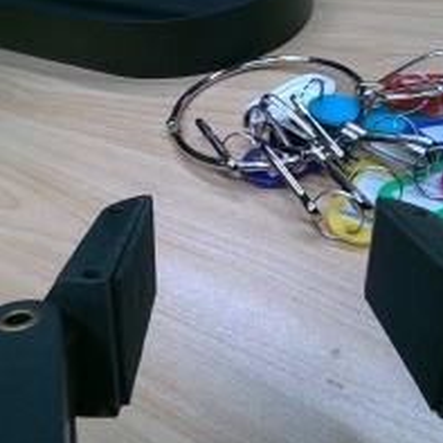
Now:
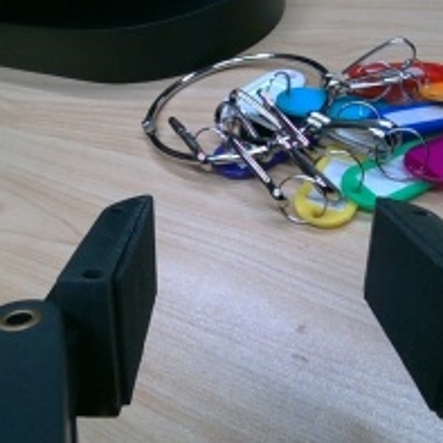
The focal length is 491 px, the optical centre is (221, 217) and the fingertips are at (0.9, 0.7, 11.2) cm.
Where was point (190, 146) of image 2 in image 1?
[217, 150]
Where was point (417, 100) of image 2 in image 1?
out of view
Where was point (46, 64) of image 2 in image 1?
[64, 52]
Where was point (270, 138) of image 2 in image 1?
[304, 147]
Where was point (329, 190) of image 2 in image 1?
[366, 206]
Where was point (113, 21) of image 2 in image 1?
[134, 11]
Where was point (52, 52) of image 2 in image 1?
[73, 42]
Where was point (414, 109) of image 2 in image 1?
out of view
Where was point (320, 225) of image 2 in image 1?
[355, 243]
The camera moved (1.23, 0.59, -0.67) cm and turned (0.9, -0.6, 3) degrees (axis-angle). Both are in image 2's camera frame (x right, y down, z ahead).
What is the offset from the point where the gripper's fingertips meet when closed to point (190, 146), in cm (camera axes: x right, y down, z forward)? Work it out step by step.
In image 1: (217, 150)
Lens distortion: small
Without the rotation = (217, 150) rotated by (-0.9, 0.6, -3) degrees = (219, 158)
Shift in x = 219 - 190 = 29 px
Pixels from centre = 219 - 221 = -2 px
Depth = (focal length · move right - pixels from centre · move ahead) / shift = (491 · 1.23 - (-2) · (-0.67)) / 29 = (603.93 - 1.34) / 29 = 602.59 / 29 = 20.8 cm
Right of the camera = (x - centre x) · depth / focal length = (190 - 221) · 20.8 / 491 = -1.3 cm
Down from the camera = (y - centre y) · depth / focal length = (146 - 217) · 20.8 / 491 = -3.0 cm
From the fingertips = (right, down, depth) - fingertips = (-1.3, -3.0, 20.8) - (0.9, 0.7, 11.2) = (-2.2, -3.7, 9.6) cm
Between the fingers? no
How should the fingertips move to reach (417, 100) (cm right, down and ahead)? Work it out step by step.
In image 1: out of view, so can't triangulate
Estimated depth ≈ 20.4 cm
Right of the camera = (x - centre x) · depth / focal length = (417 - 221) · 20.4 / 491 = 8.1 cm
Down from the camera = (y - centre y) · depth / focal length = (100 - 217) · 20.4 / 491 = -4.9 cm
From the fingertips = (right, down, depth) - fingertips = (8.1, -4.9, 20.4) - (0.9, 0.7, 11.2) = (7.2, -5.6, 9.2) cm
Between the fingers? no
